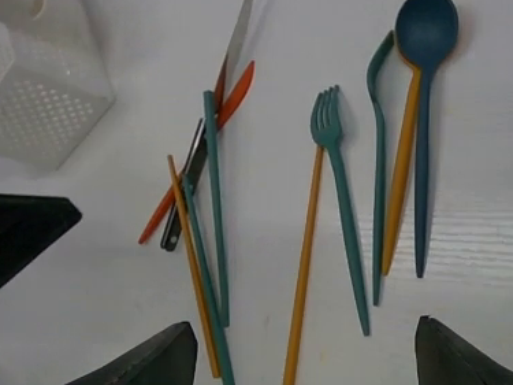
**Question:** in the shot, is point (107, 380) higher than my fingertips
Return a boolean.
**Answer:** False.

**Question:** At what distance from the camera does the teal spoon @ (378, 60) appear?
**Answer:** About 35.3 centimetres.

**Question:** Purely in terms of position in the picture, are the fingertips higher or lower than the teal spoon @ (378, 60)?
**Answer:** Lower.

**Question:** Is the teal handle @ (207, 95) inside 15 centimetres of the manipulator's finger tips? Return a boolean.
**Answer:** False

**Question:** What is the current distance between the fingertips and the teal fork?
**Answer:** About 24.5 centimetres.

